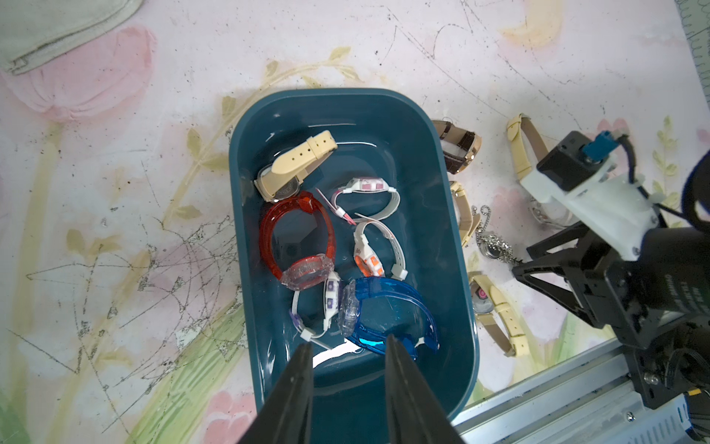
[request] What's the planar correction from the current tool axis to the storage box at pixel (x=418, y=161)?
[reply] right by 6.3cm, then up by 2.7cm
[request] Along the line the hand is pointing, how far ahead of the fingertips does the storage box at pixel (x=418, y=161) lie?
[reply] 16.2cm
